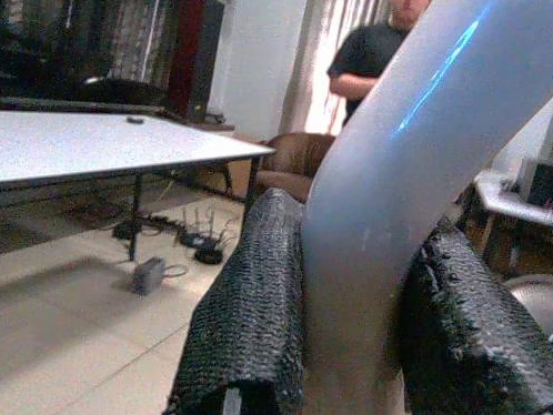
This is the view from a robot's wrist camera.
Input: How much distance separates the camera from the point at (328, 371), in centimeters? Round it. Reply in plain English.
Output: From the viewpoint of this photo, the point at (328, 371) is 8 cm away.
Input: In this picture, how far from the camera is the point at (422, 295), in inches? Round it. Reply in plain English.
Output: The distance from the camera to the point at (422, 295) is 3 in.
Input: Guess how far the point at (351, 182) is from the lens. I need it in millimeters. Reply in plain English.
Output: The point at (351, 182) is at a depth of 72 mm.
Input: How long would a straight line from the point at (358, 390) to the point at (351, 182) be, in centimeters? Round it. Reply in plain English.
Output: The point at (351, 182) lies at a distance from the point at (358, 390) of about 4 cm.
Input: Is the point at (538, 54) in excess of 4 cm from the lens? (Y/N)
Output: Y
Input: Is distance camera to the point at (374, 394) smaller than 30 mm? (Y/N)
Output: N
